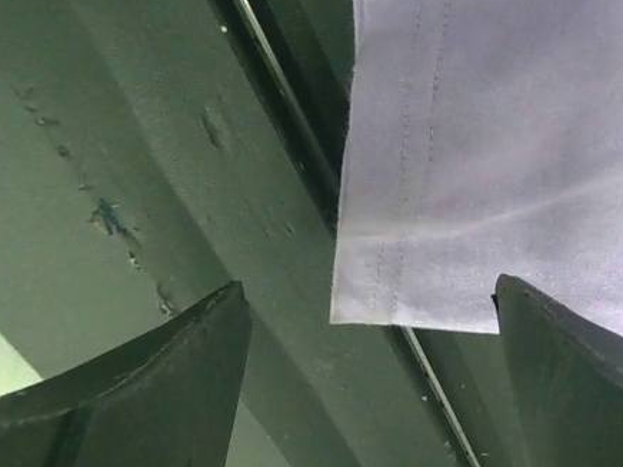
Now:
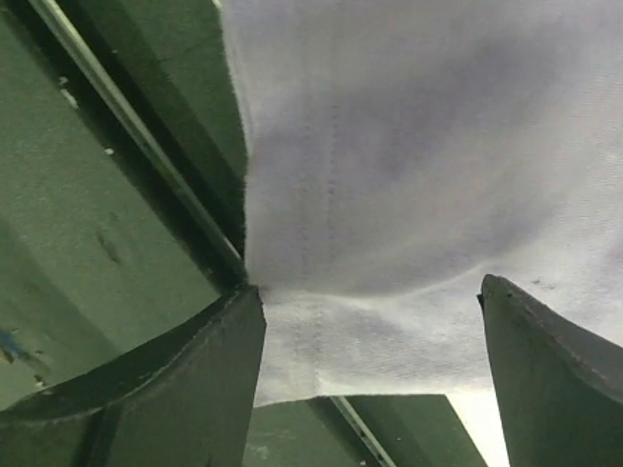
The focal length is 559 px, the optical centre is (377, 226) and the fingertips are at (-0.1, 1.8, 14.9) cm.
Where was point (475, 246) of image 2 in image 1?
[571, 172]
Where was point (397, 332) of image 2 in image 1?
[480, 262]
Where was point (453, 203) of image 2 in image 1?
[555, 118]
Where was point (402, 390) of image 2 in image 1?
[475, 322]
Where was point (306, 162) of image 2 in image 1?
[413, 56]
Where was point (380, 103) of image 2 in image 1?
[493, 2]
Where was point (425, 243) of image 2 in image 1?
[518, 159]
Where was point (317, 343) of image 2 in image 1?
[399, 266]
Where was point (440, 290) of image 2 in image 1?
[529, 219]
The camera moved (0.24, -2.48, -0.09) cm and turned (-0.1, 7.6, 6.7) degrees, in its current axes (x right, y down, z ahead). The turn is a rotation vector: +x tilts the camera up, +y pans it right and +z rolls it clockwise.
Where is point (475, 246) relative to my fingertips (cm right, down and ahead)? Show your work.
Same point in image 1: (571, 172)
Lens distortion: small
With the camera's turn undone = (571, 172) rotated by (0.1, -7.6, -6.7) degrees = (484, 156)
Shift in y = 156 - 246 = -90 px
Pixels from centre = 156 - 226 = -70 px
Depth = (focal length × move down - pixels from centre × move ahead) / shift = (559 × (-2.48) - (-70) × (-0.09)) / (-90) = (-1386.32 - 6.3) / (-90) = -1392.62 / (-90) = 15.5 cm
Right of the camera = (x - centre x) × depth / focal length = (475 - 377) × 15.5 / 559 = 2.7 cm
Down from the camera = (y - centre y) × depth / focal length = (246 - 226) × 15.5 / 559 = 0.6 cm
From the fingertips = (right, down, depth) - fingertips = (2.7, 0.6, 15.5) - (-0.1, 1.8, 14.9) = (2.8, -1.2, 0.6) cm
Between the fingers? maybe
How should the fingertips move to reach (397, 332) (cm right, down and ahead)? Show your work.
Same point in image 1: (480, 262)
Lens distortion: small
With the camera's turn undone = (480, 262) rotated by (0.1, -7.6, -6.7) degrees = (408, 253)
Shift in y = 253 - 332 = -79 px
Pixels from centre = 253 - 226 = 27 px
Depth = (focal length × move down - pixels from centre × move ahead) / shift = (559 × (-2.48) - 27 × (-0.09)) / (-79) = (-1386.32 - (-2.43)) / (-79) = -1383.89 / (-79) = 17.5 cm
Right of the camera = (x - centre x) × depth / focal length = (397 - 377) × 17.5 / 559 = 0.6 cm
Down from the camera = (y - centre y) × depth / focal length = (332 - 226) × 17.5 / 559 = 3.3 cm
From the fingertips = (right, down, depth) - fingertips = (0.6, 3.3, 17.5) - (-0.1, 1.8, 14.9) = (0.7, 1.5, 2.6) cm
Between the fingers? no
